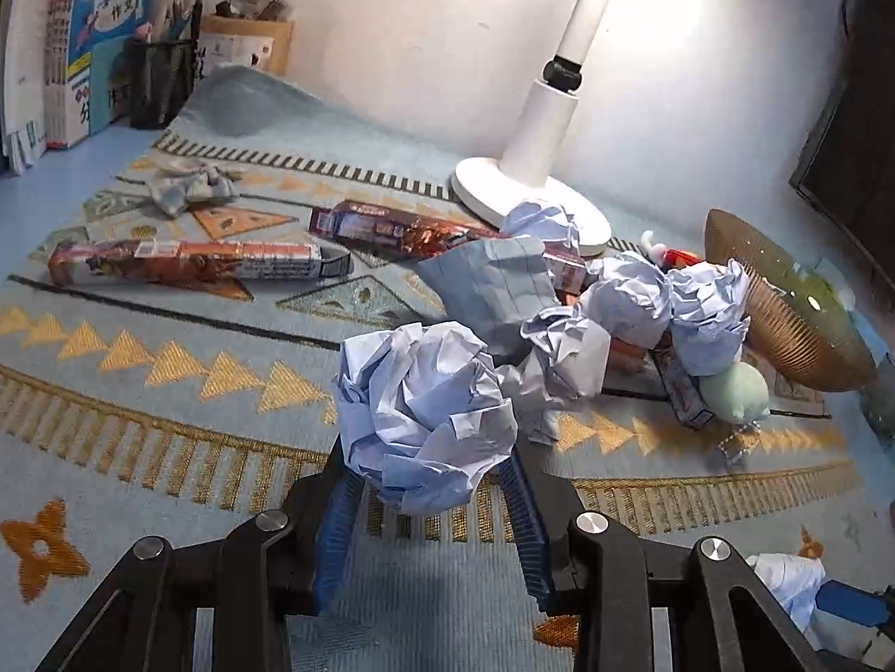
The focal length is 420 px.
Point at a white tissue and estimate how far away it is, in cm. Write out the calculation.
Location: (424, 414)
Edges: (404, 326), (445, 510)
Apparent span = √((445 − 404)² + (510 − 326)²) = 189 px
Actual span ≈ 4.7 cm
Depth = focal length × actual span ÷ apparent span = 420 × 4.7 ÷ 189 = 10.4 cm
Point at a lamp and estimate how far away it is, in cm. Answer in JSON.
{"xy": [489, 187], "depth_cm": 35.4}
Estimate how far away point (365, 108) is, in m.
0.413
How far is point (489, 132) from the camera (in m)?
0.434
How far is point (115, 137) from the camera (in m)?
0.308
